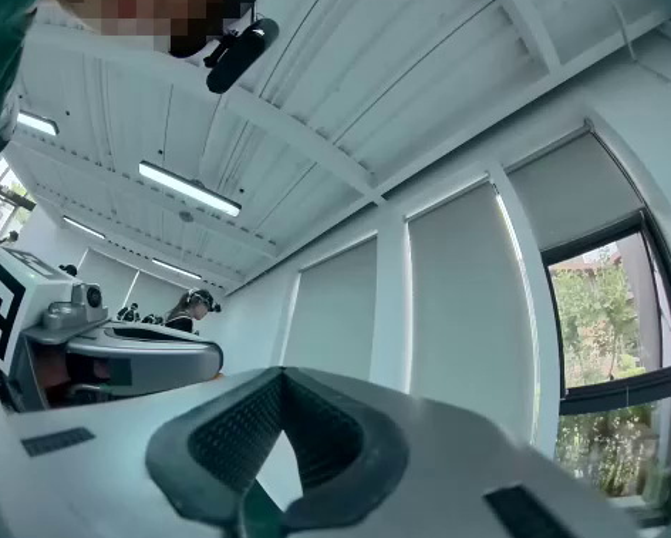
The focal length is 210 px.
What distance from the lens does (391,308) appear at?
1.52m

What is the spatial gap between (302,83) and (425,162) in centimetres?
104.4

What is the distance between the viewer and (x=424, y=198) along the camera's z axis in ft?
5.37

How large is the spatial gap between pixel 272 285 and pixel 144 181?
2348 millimetres

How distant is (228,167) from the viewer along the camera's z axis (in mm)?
1802

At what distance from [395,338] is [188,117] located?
2.36 metres

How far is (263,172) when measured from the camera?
1.89 meters

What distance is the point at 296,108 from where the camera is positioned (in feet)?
4.33

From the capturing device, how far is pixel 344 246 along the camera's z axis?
7.458 ft

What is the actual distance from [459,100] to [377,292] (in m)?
1.50

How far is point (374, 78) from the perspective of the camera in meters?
1.12

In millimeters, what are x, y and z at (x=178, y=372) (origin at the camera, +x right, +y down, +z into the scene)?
(-101, 72, 112)

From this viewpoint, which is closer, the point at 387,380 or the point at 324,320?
the point at 387,380

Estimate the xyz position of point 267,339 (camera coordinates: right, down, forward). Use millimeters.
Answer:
(-866, 951, 2687)

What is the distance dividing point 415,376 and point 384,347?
10.96 inches

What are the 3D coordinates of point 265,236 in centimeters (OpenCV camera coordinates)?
(-99.0, -45.4, 290.0)

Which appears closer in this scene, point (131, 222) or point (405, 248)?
point (405, 248)

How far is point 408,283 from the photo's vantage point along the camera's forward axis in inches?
62.35

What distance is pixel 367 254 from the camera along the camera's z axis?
2091 millimetres

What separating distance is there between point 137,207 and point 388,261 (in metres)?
3.52
